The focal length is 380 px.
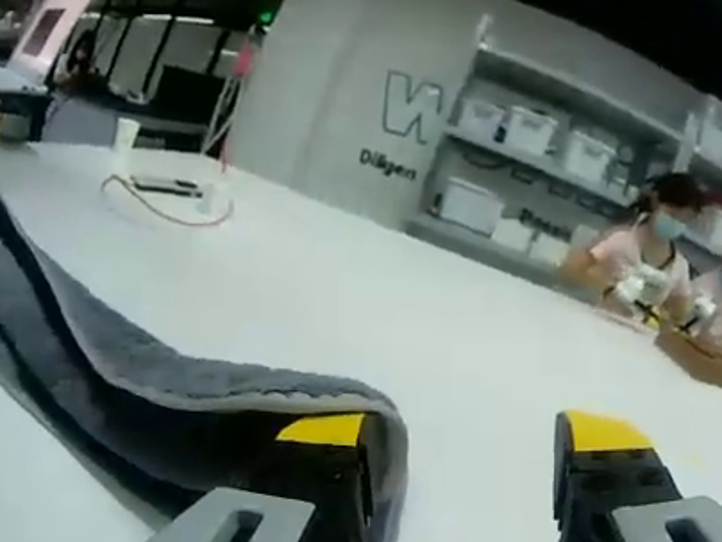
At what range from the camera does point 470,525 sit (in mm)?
191

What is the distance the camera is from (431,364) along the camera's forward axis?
15.55 inches

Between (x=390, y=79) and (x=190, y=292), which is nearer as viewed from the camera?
(x=190, y=292)

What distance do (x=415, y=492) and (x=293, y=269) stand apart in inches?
14.91

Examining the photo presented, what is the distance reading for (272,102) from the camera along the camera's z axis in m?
2.661

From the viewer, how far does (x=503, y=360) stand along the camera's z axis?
1.480 feet

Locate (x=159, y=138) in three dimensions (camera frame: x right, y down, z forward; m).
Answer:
(-1.551, -0.903, 2.408)

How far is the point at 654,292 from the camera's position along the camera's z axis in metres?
0.875

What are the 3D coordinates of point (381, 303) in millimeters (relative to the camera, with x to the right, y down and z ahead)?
(28, 45, 527)

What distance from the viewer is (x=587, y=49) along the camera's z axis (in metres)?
2.158

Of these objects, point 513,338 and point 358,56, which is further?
point 358,56

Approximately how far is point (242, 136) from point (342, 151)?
0.826 metres

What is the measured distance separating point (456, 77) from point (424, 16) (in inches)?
23.31

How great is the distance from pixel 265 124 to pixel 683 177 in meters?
2.703

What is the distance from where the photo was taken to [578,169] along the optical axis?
185.0 centimetres

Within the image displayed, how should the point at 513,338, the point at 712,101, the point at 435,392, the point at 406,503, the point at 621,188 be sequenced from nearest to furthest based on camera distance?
the point at 406,503 < the point at 435,392 < the point at 513,338 < the point at 712,101 < the point at 621,188

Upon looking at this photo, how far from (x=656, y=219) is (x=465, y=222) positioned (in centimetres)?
139.0

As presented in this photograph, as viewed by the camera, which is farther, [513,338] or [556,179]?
[556,179]

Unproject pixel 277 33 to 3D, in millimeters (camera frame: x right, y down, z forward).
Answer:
(-773, -1826, 2542)

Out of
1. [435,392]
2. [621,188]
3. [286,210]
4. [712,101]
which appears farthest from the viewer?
[621,188]

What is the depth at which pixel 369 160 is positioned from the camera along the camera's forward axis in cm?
276.6

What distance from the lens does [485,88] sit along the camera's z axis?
2.396 meters

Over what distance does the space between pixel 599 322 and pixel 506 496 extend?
0.772m
